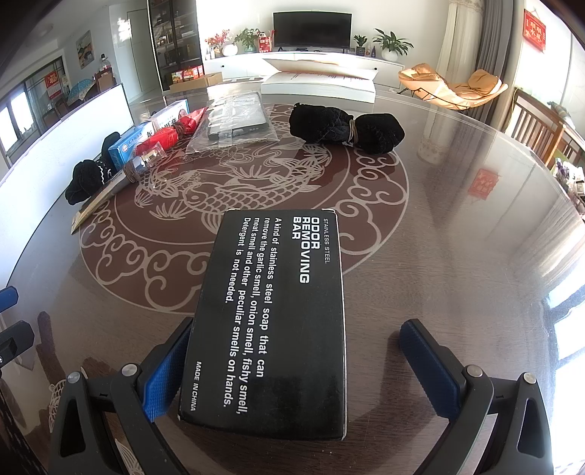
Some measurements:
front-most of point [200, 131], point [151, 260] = point [151, 260]
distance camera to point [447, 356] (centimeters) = 6.5
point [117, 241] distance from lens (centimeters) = 15.6
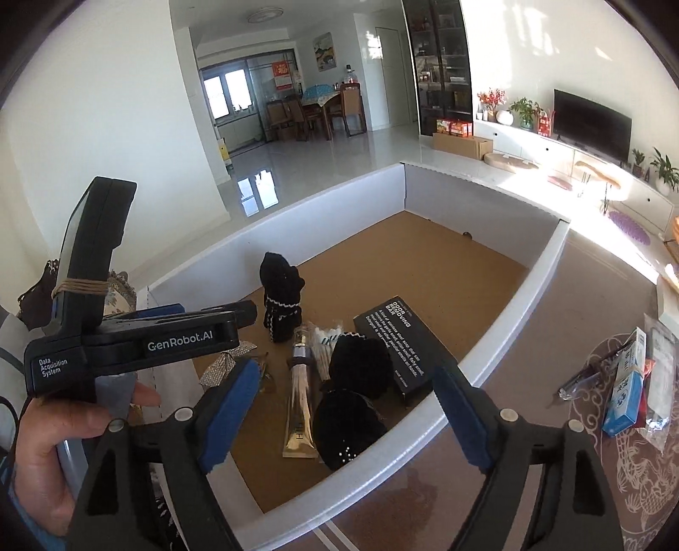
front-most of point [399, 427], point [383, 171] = point [399, 427]
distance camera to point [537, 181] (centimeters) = 178.7
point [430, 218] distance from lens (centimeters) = 44.5
